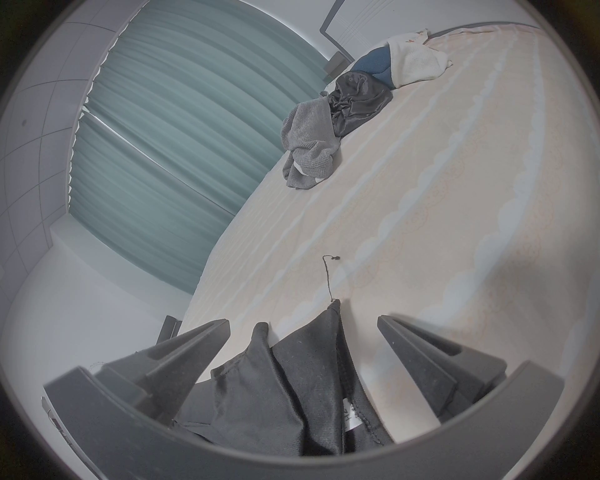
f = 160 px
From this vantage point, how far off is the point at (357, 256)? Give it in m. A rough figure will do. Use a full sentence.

Measured from the camera, the point at (357, 256) is 0.14 m away.

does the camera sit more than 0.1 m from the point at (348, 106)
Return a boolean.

true

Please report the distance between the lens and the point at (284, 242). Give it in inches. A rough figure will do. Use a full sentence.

The depth of the point at (284, 242) is 10 in.

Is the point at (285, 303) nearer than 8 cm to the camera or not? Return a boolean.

false

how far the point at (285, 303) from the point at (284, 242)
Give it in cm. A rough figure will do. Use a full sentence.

The Euclidean distance from the point at (285, 303) to the point at (284, 242) measures 11 cm.

